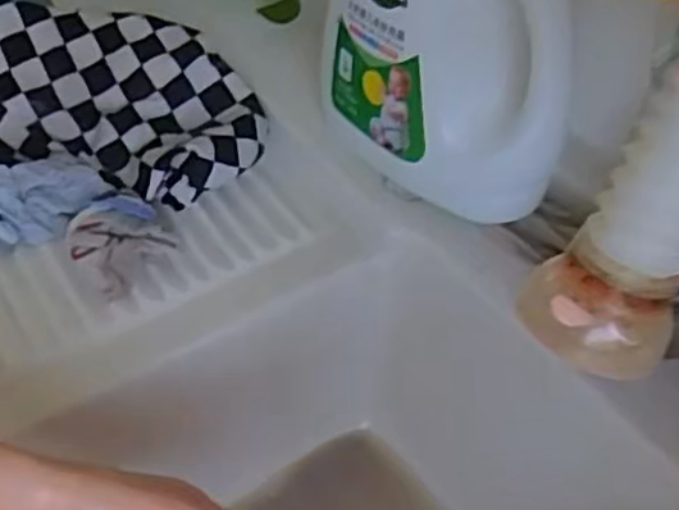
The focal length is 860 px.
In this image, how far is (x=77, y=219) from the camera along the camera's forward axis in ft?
1.697

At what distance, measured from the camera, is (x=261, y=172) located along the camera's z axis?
61.3 cm

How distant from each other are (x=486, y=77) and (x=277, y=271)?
17.7 centimetres

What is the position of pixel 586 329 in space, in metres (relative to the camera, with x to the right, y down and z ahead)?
(0.068, 0.020, 0.252)

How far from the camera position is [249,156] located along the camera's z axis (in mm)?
588

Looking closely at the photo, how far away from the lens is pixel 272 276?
1.831 ft

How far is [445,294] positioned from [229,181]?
0.534 feet

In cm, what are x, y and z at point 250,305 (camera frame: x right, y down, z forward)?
(-5.8, 3.1, 53.9)

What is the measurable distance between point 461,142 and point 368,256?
0.105 metres

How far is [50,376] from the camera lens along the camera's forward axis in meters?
0.489

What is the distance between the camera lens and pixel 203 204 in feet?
1.903

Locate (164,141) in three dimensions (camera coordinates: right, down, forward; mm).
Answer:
(-123, -80, 586)

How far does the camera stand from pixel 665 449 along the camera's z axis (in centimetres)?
50.8

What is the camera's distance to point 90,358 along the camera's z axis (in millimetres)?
500

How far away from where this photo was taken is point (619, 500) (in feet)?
1.718

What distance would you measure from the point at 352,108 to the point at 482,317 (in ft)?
0.521

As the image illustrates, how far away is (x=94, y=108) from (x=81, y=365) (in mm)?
209
